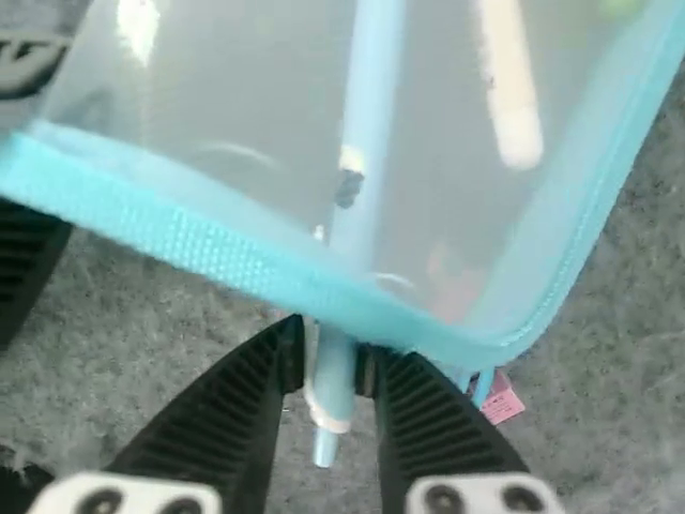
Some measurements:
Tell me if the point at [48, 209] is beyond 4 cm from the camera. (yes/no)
Yes
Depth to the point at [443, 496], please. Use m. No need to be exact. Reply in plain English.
The depth of the point at [443, 496] is 0.07 m.
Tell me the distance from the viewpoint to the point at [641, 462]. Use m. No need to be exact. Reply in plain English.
Along the camera's viewing axis, the point at [641, 462] is 0.25 m out.
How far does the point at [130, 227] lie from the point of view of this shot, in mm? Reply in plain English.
From the viewpoint of this photo, the point at [130, 227] is 96 mm away.
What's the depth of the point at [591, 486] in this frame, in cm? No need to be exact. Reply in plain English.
From the viewpoint of this photo, the point at [591, 486] is 25 cm away.
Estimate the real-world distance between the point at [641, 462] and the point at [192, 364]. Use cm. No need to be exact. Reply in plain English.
The point at [192, 364] lies at a distance from the point at [641, 462] of about 23 cm.
